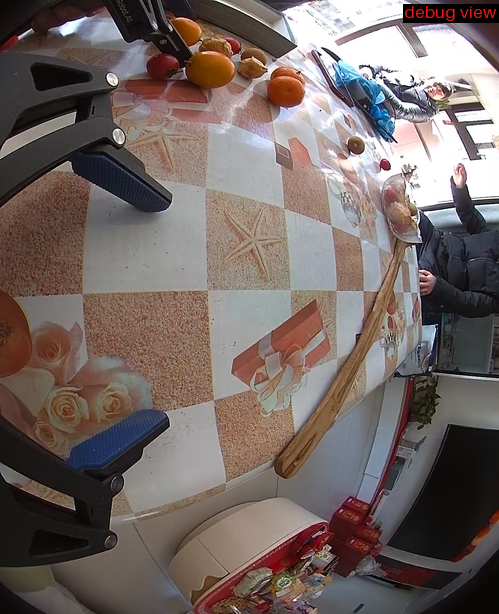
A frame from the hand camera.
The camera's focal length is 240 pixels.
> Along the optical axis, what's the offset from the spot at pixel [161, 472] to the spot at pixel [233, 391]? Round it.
Approx. 3 cm.
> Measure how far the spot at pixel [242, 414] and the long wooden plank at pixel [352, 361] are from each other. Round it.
Approx. 13 cm.
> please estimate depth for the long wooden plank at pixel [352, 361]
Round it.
Approx. 21 cm.
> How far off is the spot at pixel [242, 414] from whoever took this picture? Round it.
Approx. 14 cm.
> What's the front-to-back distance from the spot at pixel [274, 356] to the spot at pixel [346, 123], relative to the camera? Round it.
Approx. 10 cm.
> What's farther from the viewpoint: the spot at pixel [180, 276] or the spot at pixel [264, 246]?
The spot at pixel [264, 246].
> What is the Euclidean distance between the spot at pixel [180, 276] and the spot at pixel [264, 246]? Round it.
Approx. 6 cm.
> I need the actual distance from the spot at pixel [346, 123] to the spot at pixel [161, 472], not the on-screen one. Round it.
Approx. 47 cm.
